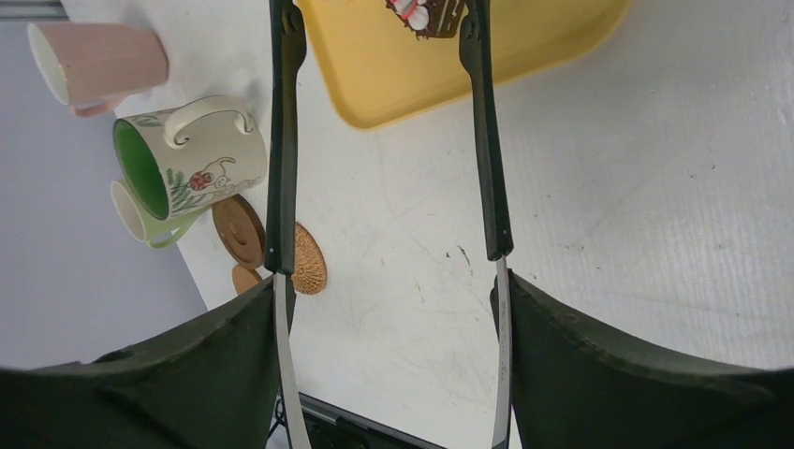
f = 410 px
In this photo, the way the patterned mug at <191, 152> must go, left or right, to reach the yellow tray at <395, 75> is right.
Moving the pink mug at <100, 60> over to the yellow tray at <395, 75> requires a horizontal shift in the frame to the right.
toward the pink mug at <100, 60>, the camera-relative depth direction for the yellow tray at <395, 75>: farther
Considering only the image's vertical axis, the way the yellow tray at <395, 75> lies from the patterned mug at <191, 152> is up.
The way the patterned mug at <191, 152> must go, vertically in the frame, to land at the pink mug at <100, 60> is up.
